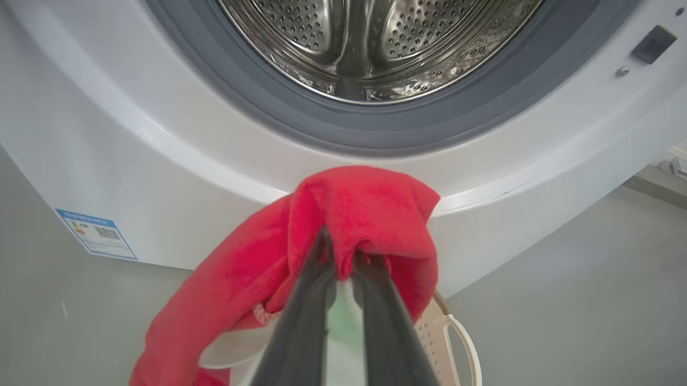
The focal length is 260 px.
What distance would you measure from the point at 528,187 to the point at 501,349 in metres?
0.418

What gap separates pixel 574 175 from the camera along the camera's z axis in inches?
9.82

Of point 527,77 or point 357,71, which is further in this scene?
point 357,71

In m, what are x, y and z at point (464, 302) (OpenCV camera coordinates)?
(0.257, 0.205, 0.562)

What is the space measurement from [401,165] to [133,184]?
27.5 centimetres

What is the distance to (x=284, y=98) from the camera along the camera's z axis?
22.5 centimetres

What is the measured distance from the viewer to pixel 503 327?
55.1 cm

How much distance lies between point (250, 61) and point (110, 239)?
316mm

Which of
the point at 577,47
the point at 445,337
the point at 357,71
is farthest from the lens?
the point at 357,71

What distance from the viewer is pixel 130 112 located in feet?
0.691

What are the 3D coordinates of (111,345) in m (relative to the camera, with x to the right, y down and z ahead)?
(-0.324, 0.191, 0.345)

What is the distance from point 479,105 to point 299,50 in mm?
428

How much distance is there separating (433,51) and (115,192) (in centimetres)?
55.3

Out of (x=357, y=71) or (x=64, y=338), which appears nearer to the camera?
(x=64, y=338)

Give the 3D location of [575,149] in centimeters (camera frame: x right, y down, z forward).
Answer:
(21.5, -5.5, 23.7)

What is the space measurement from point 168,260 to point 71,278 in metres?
0.154

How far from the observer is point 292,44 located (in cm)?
50.7

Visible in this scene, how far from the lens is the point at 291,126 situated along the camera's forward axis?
0.233 meters

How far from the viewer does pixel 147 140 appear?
0.223m

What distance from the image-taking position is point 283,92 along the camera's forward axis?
0.237 meters

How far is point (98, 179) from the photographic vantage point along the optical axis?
10.10 inches

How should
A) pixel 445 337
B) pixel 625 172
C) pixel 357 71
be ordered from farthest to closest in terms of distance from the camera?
pixel 357 71, pixel 445 337, pixel 625 172
